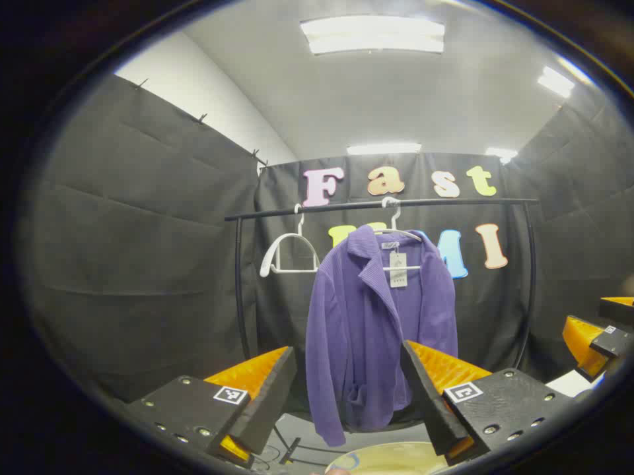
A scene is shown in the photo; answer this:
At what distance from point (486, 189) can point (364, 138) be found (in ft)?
7.283

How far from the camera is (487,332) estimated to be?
82.8 centimetres

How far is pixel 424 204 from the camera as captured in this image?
1.728 feet

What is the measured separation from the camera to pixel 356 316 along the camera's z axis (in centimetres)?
43.8

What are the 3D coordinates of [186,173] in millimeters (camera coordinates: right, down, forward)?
(-777, -420, 1020)

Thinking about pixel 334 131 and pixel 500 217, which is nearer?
pixel 500 217

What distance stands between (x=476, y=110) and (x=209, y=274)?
3161mm

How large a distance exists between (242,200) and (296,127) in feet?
6.266

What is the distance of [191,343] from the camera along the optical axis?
0.860 metres

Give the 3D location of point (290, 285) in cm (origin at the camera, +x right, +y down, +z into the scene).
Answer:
(-17.1, 33.6, 127.8)

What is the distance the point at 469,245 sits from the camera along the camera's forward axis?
1.012 m

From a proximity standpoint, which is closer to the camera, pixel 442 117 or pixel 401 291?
pixel 401 291

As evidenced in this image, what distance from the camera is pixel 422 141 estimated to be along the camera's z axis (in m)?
2.434

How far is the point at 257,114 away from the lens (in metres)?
2.158

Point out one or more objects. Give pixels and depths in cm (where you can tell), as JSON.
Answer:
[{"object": "white hanger", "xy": [393, 229]}, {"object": "purple jacket", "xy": [380, 330], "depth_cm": 41.7}, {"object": "black rail", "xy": [377, 204], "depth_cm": 55.0}]

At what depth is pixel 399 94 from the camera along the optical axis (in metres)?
1.748

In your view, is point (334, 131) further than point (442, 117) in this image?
Yes

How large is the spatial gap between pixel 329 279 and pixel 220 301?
1008mm
